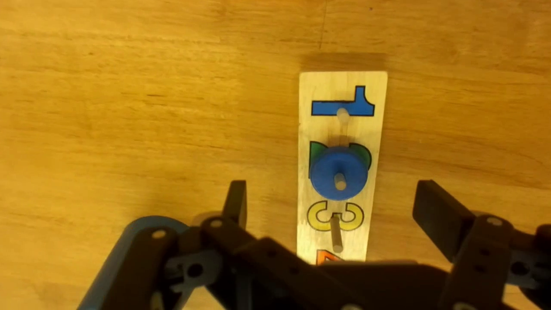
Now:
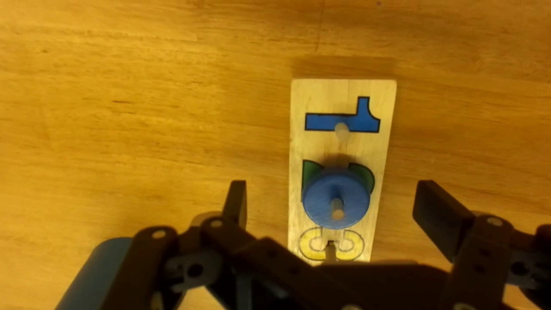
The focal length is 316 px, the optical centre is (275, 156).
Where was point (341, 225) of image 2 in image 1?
[343, 197]
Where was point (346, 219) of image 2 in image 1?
[347, 192]
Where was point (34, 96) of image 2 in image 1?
[79, 92]
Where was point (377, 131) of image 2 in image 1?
[372, 114]
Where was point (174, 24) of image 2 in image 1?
[201, 29]
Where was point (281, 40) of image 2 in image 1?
[290, 40]
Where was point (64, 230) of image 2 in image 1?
[100, 211]
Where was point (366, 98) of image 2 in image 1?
[363, 87]
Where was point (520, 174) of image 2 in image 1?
[496, 151]
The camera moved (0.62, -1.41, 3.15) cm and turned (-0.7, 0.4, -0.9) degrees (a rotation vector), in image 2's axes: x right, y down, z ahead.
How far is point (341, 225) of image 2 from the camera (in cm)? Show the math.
Same point in image 1: (343, 197)
Lens distortion: small
Corrected for the turn = (343, 197) rotated by (0.7, -0.4, 0.9) degrees = (340, 194)
Disparity in y = 194 - 225 = -31 px
Pixels from centre = 194 - 156 = 38 px
Depth = (focal length · move down - pixels from centre · move ahead) / disparity = (316 · (-1.41) - 38 · 3.15) / (-31) = (-445.56 - 119.7) / (-31) = -565.26 / (-31) = 18.2 cm
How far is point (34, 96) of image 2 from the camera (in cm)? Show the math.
Same point in image 1: (79, 92)
Lens distortion: small
Corrected for the turn = (79, 92) rotated by (0.7, -0.4, 0.9) degrees = (76, 85)
Disparity in x = 76 - 34 = 42 px
Pixels from centre = 76 - 275 = -199 px
Depth = (focal length · move right - pixels from centre · move ahead) / disparity = (316 · 0.62 - (-199) · 3.15) / 42 = (195.92 - (-626.85)) / 42 = 822.77 / 42 = 19.6 cm
